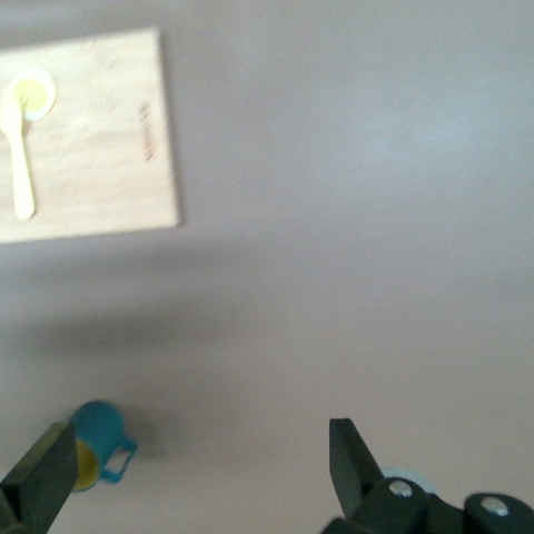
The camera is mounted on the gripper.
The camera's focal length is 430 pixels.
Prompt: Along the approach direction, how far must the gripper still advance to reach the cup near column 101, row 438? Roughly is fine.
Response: Roughly 15 in ahead of the tips.

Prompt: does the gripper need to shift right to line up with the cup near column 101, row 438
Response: no

